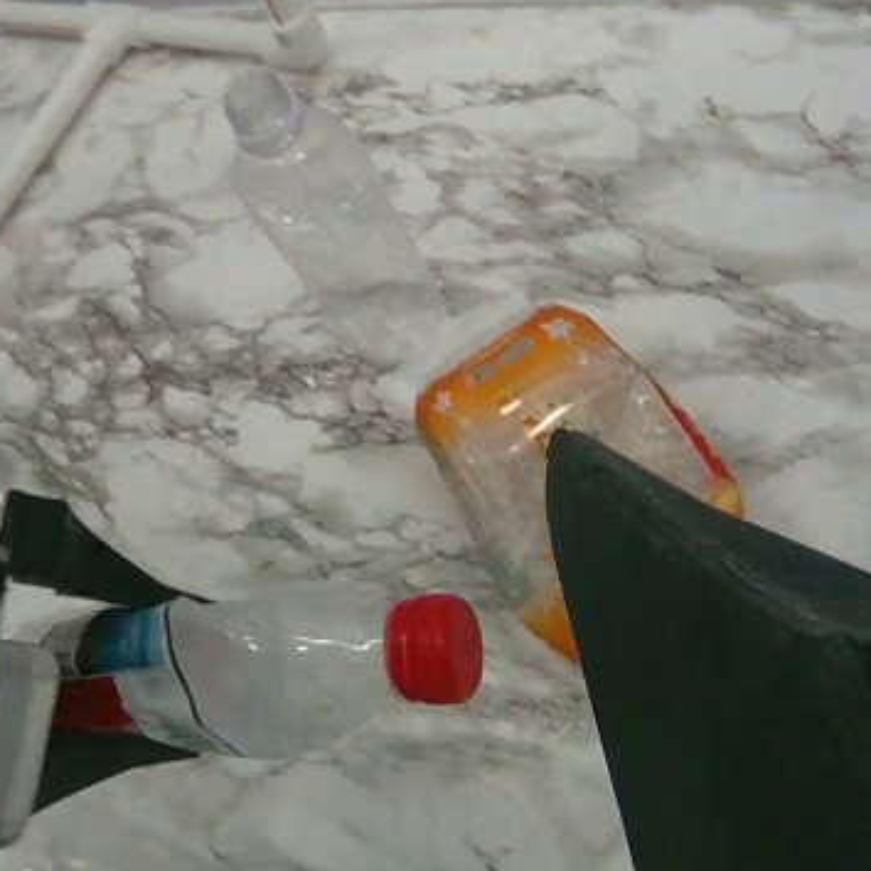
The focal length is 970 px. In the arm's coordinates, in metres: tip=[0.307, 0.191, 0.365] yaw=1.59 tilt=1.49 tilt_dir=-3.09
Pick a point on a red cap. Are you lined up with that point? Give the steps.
Red cap: pixel (431, 631)
Going straight down, the gripper lands at: (584, 805)
Offset right in the image ~ -0.013 m
Offset up in the image ~ 0.020 m
Image right, in the arm's axes = (cos(yaw), sin(yaw)) = (cos(1.59), sin(1.59)) = (-0.019, 1.000)
Image up, in the arm's axes = (-sin(yaw), cos(yaw)) = (-1.000, -0.019)
Move = offset right * image right + offset up * image up = -0.013 * (-0.019, 1.000) + 0.020 * (-1.000, -0.019) = (-0.020, -0.013) m
Target = tip + move = (0.307, 0.191) + (-0.020, -0.013) = (0.287, 0.178) m
Length of the move = sqrt((-0.020)**2 + (-0.013)**2) = 0.024 m
Lined up (within 0.02 m)? 0.024 >= 0.02, so no
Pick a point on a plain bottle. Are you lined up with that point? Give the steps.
Plain bottle: pixel (306, 183)
Going straight down, the gripper lands at: (584, 805)
Offset right in the image ~ -0.057 m
Offset up in the image ~ 0.233 m
Image right, in the arm's axes = (cos(yaw), sin(yaw)) = (cos(1.59), sin(1.59)) = (-0.019, 1.000)
Image up, in the arm's axes = (-sin(yaw), cos(yaw)) = (-1.000, -0.019)
Move = offset right * image right + offset up * image up = -0.057 * (-0.019, 1.000) + 0.233 * (-1.000, -0.019) = (-0.232, -0.061) m
Target = tip + move = (0.307, 0.191) + (-0.232, -0.061) = (0.075, 0.130) m
Length of the move = sqrt((-0.232)**2 + (-0.061)**2) = 0.240 m
Lined up (within 0.02 m)? 0.240 >= 0.02, so no
